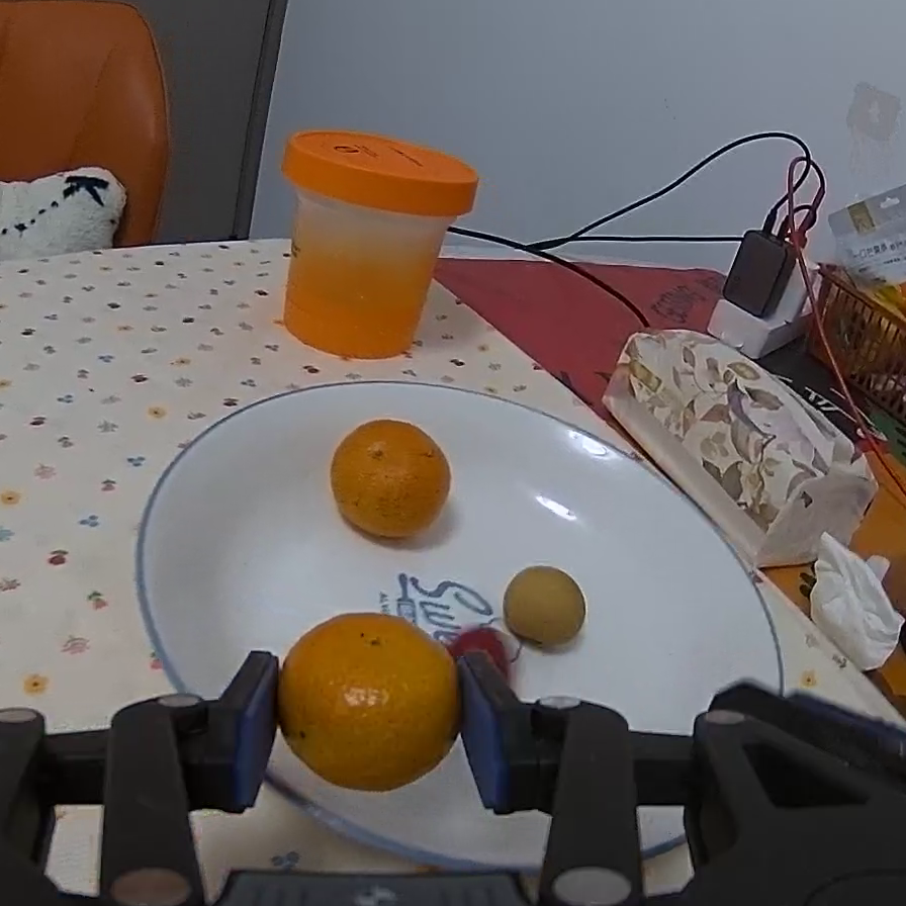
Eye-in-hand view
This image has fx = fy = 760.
1. Because of the white plate near column 248, row 556, which side of the frame is the safe lane, left or right?
Options: right | left
right
2. When handing tools across in bottom-to-top image order, which of the olive-green fruit near column 545, row 607 or the smaller orange near column 388, row 469 passes over first?
Options: the smaller orange | the olive-green fruit
the olive-green fruit
3. If the orange-lidded jar is pushed straight away from the olive-green fruit near column 545, row 607, which way does the orange-lidded jar slide in the image, right or left?
Options: left | right
left
4. To move the white plate near column 248, row 556 toward the middle of the image, do I slide it left or right?
Options: right | left
right
5. If this image were projected onto a thin translucent screen, which side of the orange-lidded jar would the olive-green fruit near column 545, row 607 seem to be on, left or right, to someone standing beside the projector?
Options: right | left
right
6. Would the lens need a shorter focus distance for the olive-green fruit near column 545, row 607 than for the orange-lidded jar?
Options: no | yes
yes
